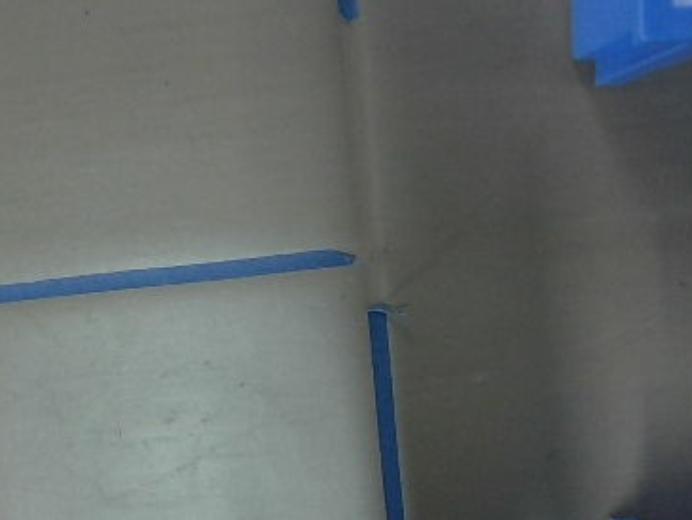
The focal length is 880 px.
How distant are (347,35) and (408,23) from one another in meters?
0.032

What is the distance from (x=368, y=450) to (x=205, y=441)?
3.60 inches

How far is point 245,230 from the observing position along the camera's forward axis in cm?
47.5

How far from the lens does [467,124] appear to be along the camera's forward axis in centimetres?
47.2

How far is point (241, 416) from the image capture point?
482 millimetres

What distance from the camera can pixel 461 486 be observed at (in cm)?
48.5

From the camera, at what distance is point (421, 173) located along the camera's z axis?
1.554ft

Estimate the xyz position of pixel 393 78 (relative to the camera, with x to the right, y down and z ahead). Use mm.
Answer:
(24, -94, 470)

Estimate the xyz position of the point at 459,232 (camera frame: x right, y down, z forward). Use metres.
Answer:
(0.060, -0.014, 0.476)

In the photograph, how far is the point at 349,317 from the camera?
1.570 feet

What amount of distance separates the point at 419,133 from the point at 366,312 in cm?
9.8

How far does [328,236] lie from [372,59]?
9.4 centimetres

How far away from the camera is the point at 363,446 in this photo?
48.3 cm

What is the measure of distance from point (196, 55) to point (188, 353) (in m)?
0.160

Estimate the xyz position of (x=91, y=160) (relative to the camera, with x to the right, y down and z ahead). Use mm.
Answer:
(-138, -54, 471)

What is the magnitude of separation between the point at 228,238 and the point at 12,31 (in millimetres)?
159

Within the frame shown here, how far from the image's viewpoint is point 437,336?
1.573ft

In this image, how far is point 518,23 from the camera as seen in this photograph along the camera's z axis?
0.469 m
